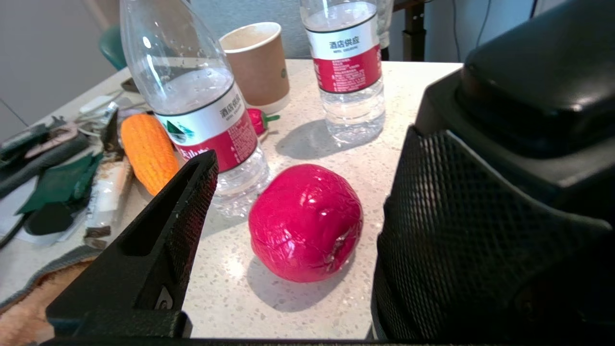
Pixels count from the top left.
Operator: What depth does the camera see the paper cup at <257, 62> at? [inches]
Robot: It's about 14.1 inches away.
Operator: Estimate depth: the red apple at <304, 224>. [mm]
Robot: About 189 millimeters.
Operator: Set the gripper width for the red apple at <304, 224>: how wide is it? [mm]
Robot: Probably around 72 millimeters.
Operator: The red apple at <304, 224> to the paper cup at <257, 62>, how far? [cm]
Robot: I'd say 24.1 centimeters.
